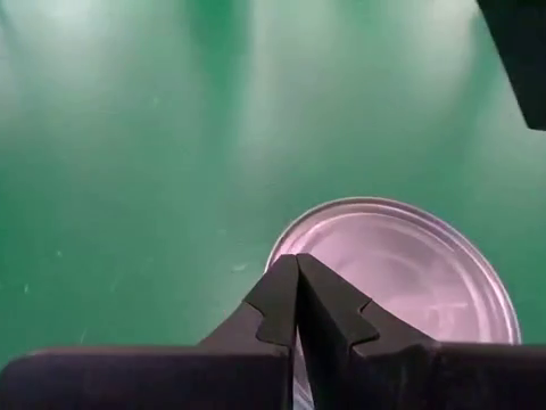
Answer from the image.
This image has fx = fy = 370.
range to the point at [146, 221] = 164 mm
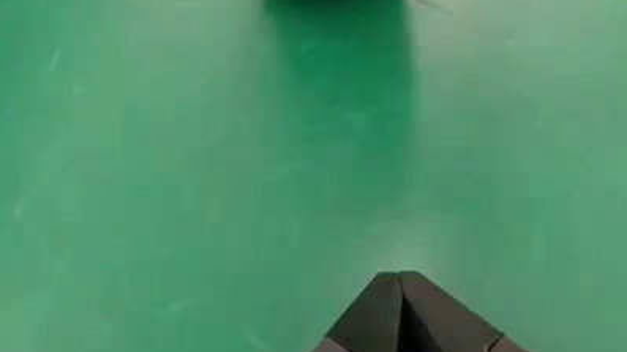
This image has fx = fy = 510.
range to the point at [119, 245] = 122 mm
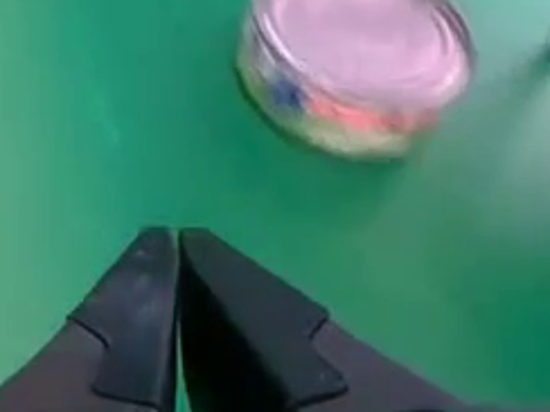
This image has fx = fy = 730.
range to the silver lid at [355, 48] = 283 mm
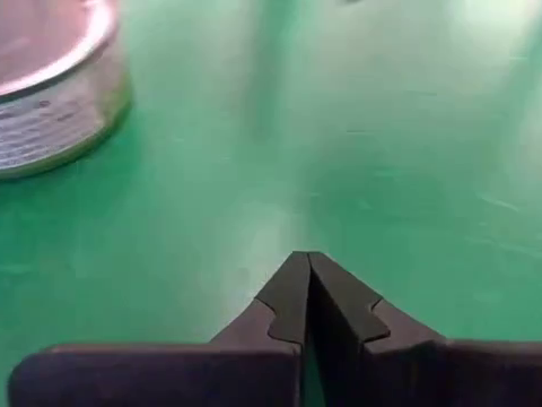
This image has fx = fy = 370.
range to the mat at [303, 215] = 132 mm
